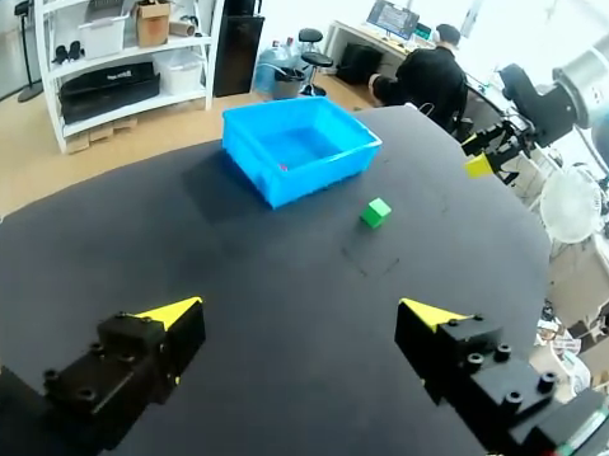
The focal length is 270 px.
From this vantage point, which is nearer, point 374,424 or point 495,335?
point 495,335

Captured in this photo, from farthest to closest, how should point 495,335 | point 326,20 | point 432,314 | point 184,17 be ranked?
1. point 326,20
2. point 184,17
3. point 432,314
4. point 495,335

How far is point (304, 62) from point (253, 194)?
2238 mm

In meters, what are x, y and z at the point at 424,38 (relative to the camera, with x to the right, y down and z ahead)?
(1.476, -2.250, 2.399)

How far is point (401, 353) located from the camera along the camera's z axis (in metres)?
0.286

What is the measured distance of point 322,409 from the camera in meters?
0.229

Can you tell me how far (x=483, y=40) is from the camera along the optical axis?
75.22 inches

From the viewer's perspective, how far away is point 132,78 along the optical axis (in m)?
1.252

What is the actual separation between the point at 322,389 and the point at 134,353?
9.24 inches

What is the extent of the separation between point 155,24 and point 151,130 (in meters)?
0.683

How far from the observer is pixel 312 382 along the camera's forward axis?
244 millimetres

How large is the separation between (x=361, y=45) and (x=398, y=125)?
2.474 m

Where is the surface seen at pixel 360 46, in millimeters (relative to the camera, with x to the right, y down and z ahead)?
(618, -1936, 2350)

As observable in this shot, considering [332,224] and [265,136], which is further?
[265,136]

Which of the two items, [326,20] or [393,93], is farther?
[326,20]

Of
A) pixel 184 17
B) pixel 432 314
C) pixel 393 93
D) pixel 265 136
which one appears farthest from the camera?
pixel 393 93

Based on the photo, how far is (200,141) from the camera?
147.8cm

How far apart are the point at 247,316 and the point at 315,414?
0.130 meters

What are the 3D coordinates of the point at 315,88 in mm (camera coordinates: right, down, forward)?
(115, -1333, 2315)

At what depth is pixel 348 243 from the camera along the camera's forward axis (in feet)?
1.222

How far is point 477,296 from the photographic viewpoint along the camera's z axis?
36.8 cm

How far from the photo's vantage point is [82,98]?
1041 millimetres

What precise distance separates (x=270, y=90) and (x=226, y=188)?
1963 millimetres
